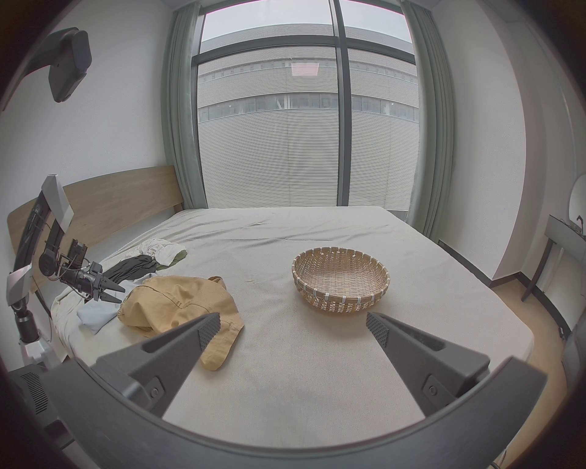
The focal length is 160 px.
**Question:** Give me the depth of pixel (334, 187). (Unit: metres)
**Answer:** 1.45

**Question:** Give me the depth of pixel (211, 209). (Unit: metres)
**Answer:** 1.41

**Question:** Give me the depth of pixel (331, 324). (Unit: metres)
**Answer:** 0.34

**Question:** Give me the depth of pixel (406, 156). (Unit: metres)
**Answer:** 1.17

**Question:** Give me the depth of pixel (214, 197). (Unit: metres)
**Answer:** 1.50

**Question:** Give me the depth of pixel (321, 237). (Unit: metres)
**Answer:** 0.79

